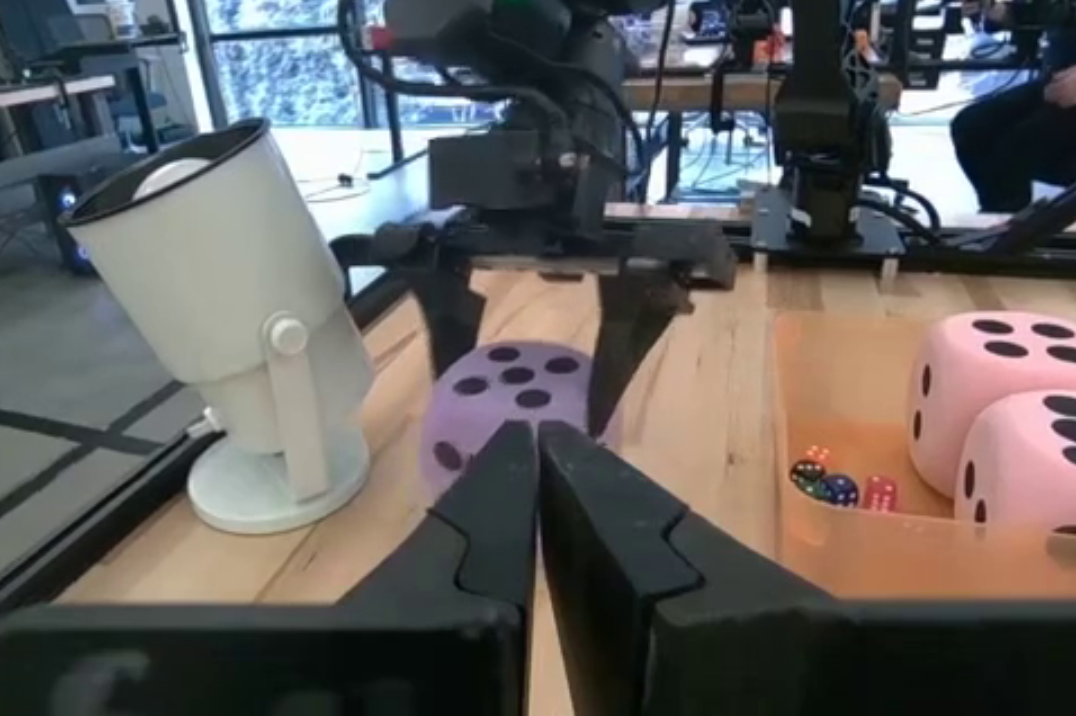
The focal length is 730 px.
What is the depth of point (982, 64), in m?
1.70
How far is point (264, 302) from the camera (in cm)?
34.3
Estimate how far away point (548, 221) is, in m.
0.34
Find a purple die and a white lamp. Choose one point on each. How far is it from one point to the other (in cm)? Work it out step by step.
Purple die: pixel (518, 379), depth ~ 34.9 cm
White lamp: pixel (196, 233), depth ~ 32.1 cm
Difference in the image plane ~ 15.8 cm
Depth difference = 34.9 - 32.1 = 2.8 cm
Total distance = sqrt(difference in the image plane**2 + depth difference**2) = sqrt(15.8**2 + 2.8**2) = 16.0 cm
